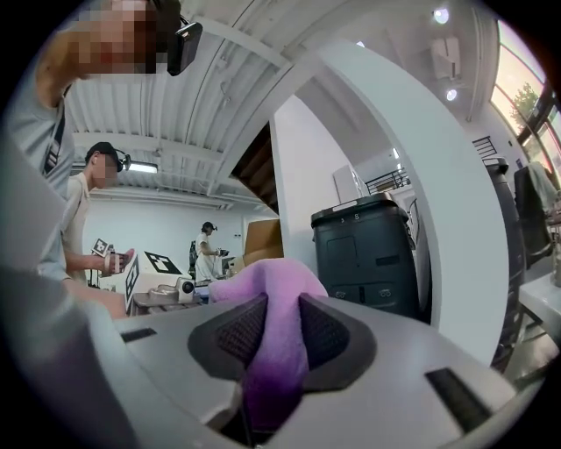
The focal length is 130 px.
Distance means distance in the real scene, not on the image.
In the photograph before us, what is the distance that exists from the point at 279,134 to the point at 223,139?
109.1 centimetres

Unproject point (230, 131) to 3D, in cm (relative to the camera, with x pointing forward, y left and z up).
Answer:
(156.9, 74.6, 137.6)

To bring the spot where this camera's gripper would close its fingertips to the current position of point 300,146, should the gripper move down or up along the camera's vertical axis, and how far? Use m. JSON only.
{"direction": "up", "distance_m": 0.984}

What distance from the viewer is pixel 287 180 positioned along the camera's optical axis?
1049mm

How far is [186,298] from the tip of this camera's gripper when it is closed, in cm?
14.1

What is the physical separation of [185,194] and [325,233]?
3.41m

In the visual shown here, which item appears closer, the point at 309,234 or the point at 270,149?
the point at 309,234

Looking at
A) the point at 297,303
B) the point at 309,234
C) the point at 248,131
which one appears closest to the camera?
the point at 297,303

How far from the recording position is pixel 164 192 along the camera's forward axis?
7.946ft

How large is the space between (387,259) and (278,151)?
1.15 m

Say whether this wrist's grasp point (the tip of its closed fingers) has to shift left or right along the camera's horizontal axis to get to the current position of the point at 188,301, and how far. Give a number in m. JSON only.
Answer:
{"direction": "left", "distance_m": 0.125}

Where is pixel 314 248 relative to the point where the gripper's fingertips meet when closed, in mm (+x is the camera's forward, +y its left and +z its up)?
(951, -266, -118)

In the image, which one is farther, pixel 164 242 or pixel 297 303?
pixel 164 242

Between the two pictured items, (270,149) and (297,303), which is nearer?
(297,303)

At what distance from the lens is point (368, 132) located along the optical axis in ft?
11.34

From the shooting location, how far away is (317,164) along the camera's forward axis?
1.53 metres

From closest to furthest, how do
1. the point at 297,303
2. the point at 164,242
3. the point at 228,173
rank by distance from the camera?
the point at 297,303, the point at 228,173, the point at 164,242

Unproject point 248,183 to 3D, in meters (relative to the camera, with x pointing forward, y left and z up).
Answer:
(2.463, 0.662, 0.857)

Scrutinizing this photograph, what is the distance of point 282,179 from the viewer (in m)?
1.02

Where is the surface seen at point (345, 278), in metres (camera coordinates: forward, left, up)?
(0.627, -0.328, -0.263)

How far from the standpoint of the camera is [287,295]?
3.95 inches

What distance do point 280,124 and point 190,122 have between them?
121.1 centimetres

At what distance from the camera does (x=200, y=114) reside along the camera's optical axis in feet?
3.97

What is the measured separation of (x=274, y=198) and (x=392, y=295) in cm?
233.3

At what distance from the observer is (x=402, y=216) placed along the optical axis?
54.0 centimetres

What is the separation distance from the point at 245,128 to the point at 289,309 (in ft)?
6.07

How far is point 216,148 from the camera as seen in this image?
1831 millimetres
